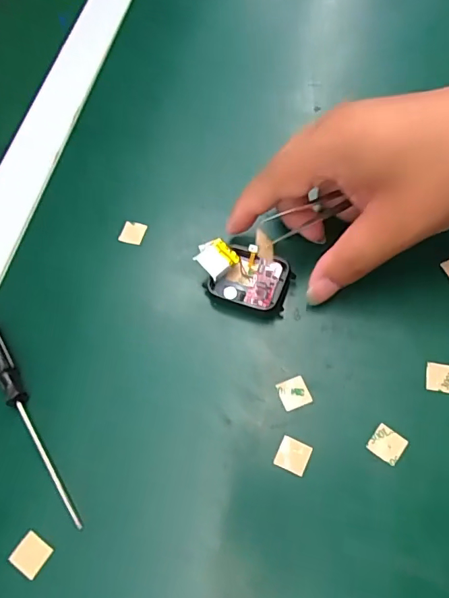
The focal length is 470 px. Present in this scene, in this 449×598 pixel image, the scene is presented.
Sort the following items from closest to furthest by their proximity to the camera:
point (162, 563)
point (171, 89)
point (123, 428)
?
1. point (162, 563)
2. point (123, 428)
3. point (171, 89)

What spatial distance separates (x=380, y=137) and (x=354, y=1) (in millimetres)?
261

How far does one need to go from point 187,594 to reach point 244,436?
7.5cm

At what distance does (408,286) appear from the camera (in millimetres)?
275

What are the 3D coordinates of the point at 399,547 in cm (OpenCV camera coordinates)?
(8.0, 11.4, 21.4)

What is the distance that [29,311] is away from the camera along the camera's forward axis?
0.278m

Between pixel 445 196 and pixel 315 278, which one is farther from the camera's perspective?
pixel 315 278

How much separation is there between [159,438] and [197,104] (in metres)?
0.251

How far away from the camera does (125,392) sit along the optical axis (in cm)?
25.8

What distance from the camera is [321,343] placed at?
262 millimetres

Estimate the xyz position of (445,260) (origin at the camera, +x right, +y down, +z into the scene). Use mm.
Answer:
(132, -23, 279)

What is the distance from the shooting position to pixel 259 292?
272mm

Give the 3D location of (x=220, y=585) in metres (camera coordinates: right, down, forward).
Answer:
(-0.002, 0.131, 0.215)

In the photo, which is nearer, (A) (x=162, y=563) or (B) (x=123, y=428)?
(A) (x=162, y=563)

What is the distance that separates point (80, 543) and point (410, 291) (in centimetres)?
22.1

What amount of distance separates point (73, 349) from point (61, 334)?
1.3cm

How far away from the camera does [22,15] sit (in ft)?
2.253

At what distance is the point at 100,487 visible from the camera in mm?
237

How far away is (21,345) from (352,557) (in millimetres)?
205

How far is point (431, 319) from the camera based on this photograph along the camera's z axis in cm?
26.5

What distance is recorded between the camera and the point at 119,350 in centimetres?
27.1

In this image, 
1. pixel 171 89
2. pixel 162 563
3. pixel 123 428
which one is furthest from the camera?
pixel 171 89

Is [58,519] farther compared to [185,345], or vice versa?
[185,345]
